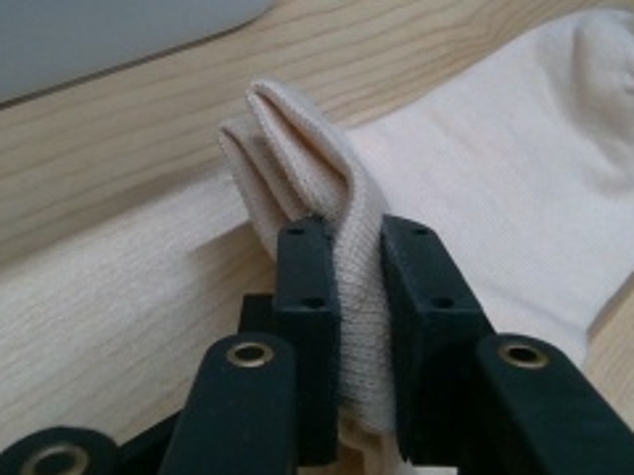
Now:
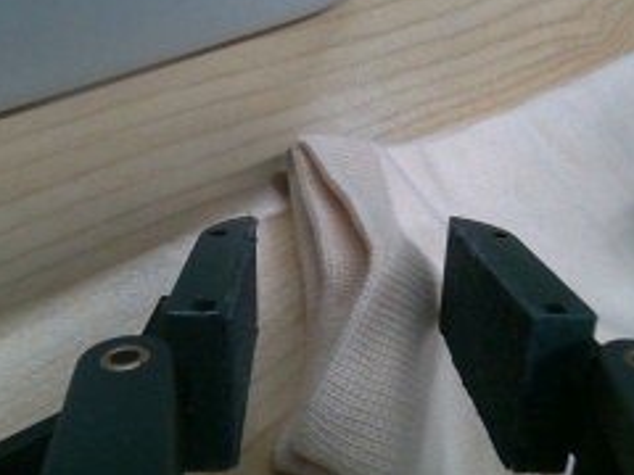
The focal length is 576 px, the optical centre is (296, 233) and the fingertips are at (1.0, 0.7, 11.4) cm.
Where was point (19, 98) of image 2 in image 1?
out of view
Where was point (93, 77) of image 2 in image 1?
[52, 81]
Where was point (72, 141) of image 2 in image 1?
[36, 134]
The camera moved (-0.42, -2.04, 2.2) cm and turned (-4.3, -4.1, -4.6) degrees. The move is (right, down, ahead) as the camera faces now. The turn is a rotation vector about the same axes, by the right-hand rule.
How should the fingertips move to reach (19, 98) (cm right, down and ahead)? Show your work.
Same point in image 1: out of view, so can't triangulate
Estimated depth ≈ 11.7 cm
Right of the camera = (x - centre x) * depth / focal length = (19 - 296) * 11.7 / 576 = -5.6 cm
Down from the camera = (y - centre y) * depth / focal length = (98 - 233) * 11.7 / 576 = -2.7 cm
From the fingertips = (right, down, depth) - fingertips = (-5.6, -2.7, 11.7) - (1.0, 0.7, 11.4) = (-6.6, -3.4, 0.3) cm
Is that point where the fingertips would close? no
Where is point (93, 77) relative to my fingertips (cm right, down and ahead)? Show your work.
Same point in image 1: (52, 81)
Lens distortion: small
Without the rotation = (52, 81) rotated by (4.3, 4.1, 4.6) degrees = (109, 21)
Shift in y = 21 - 77 = -56 px
Pixels from centre = 21 - 233 = -212 px
Depth = (focal length * move down - pixels from centre * move ahead) / shift = (576 * (-2.04) - (-212) * 2.2) / (-56) = (-1175.04 - (-466.4)) / (-56) = -708.64 / (-56) = 12.7 cm
Right of the camera = (x - centre x) * depth / focal length = (93 - 296) * 12.7 / 576 = -4.5 cm
Down from the camera = (y - centre y) * depth / focal length = (77 - 233) * 12.7 / 576 = -3.4 cm
From the fingertips = (right, down, depth) - fingertips = (-4.5, -3.4, 12.7) - (1.0, 0.7, 11.4) = (-5.5, -4.1, 1.3) cm
Is that point where the fingertips would close? no
